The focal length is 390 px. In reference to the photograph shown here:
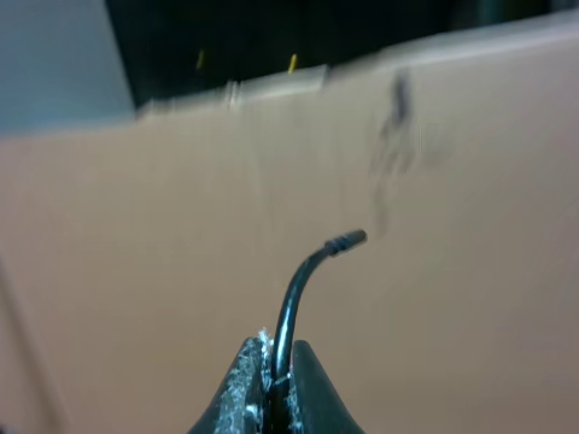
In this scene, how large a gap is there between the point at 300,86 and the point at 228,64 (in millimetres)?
1590

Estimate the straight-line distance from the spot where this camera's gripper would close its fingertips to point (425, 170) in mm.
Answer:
501

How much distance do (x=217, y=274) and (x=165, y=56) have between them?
170.6cm

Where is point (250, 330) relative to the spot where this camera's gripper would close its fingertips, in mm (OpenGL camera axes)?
(-73, -181, -644)

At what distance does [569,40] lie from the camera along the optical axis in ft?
1.458

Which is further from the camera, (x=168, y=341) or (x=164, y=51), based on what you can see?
(x=164, y=51)

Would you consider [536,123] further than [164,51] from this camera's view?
No

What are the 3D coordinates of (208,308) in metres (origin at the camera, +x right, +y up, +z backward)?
(-0.156, -0.175, -0.751)

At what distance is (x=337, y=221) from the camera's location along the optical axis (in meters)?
0.613

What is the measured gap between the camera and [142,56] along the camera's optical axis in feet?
6.746

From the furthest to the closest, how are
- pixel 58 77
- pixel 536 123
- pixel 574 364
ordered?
pixel 58 77
pixel 574 364
pixel 536 123

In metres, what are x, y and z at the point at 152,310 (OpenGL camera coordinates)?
(-0.280, -0.191, -0.798)

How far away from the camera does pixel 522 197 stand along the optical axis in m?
0.519

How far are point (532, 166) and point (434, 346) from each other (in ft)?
1.035

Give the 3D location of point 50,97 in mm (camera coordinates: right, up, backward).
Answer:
(-1246, 625, -2010)

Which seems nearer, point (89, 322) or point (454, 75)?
point (454, 75)

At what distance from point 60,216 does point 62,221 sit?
0.011m

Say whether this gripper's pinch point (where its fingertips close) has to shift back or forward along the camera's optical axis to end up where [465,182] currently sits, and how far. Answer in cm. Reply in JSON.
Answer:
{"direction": "forward", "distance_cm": 44.1}

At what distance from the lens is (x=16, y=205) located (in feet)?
2.672

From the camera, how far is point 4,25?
193.9 centimetres

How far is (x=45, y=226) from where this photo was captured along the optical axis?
0.808 meters

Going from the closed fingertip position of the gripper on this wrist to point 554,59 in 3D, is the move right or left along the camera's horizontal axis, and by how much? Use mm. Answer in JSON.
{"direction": "right", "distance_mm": 312}

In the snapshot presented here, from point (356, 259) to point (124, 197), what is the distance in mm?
435

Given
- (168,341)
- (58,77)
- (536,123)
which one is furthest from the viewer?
(58,77)

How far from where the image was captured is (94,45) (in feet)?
6.115

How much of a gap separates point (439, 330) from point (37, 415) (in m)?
1.038

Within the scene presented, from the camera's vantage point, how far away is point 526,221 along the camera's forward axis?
527 millimetres
